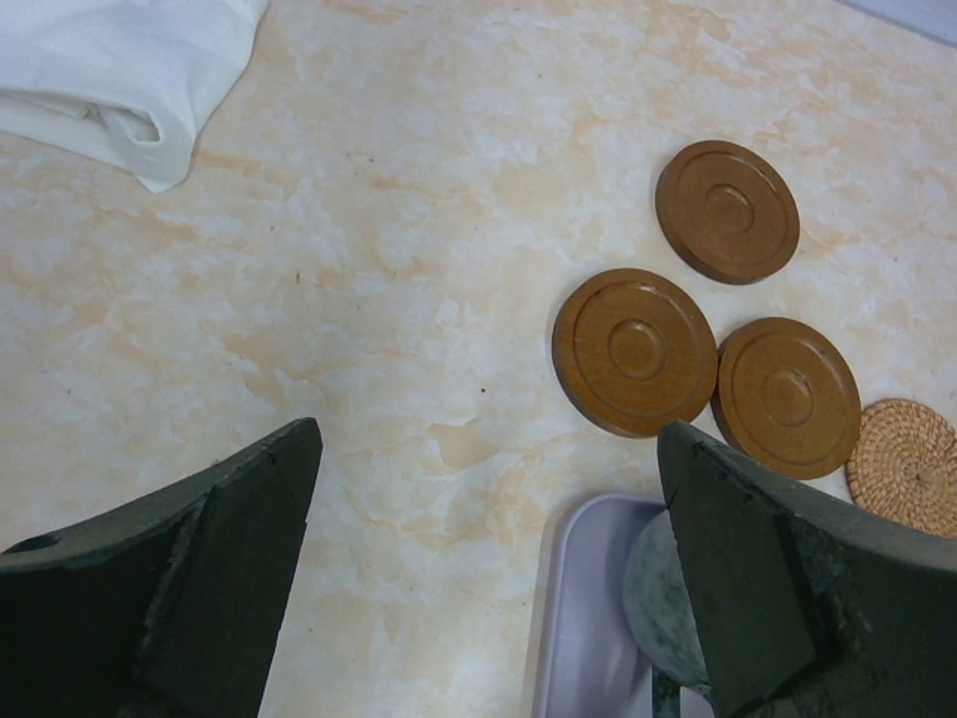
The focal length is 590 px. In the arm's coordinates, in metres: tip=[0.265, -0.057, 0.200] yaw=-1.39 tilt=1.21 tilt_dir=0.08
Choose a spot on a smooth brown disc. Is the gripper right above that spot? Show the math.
Smooth brown disc: at (633, 343)
Where the gripper would land: (412, 499)
Error right in the picture ~ 0.135 m
Error up in the picture ~ 0.098 m
Picture right, in the arm's axes = (cos(yaw), sin(yaw)) = (cos(-1.39), sin(-1.39)) = (0.180, -0.984)
Picture up, in the arm's axes = (-sin(yaw), cos(yaw)) = (0.984, 0.180)
Move = error right * picture right + error up * picture up = 0.135 * (0.180, -0.984) + 0.098 * (0.984, 0.180) = (0.121, -0.115) m
New position = tip + move = (0.265, -0.057) + (0.121, -0.115) = (0.386, -0.172) m
Distance to move = sqrt(0.121**2 + (-0.115)**2) = 0.167 m
Lined up (within 0.02 m)? 0.167 >= 0.02, so no
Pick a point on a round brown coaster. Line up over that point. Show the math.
Round brown coaster: at (785, 404)
Where the gripper would land: (412, 499)
Error right in the picture ~ 0.245 m
Error up in the picture ~ 0.065 m
Picture right, in the arm's axes = (cos(yaw), sin(yaw)) = (cos(-1.39), sin(-1.39)) = (0.180, -0.984)
Picture up, in the arm's axes = (-sin(yaw), cos(yaw)) = (0.984, 0.180)
Move = error right * picture right + error up * picture up = 0.245 * (0.180, -0.984) + 0.065 * (0.984, 0.180) = (0.108, -0.229) m
New position = tip + move = (0.265, -0.057) + (0.108, -0.229) = (0.373, -0.286) m
Distance to move = sqrt(0.108**2 + (-0.229)**2) = 0.253 m
Lined up to begin with (within 0.02 m)? 0.253 >= 0.02, so no
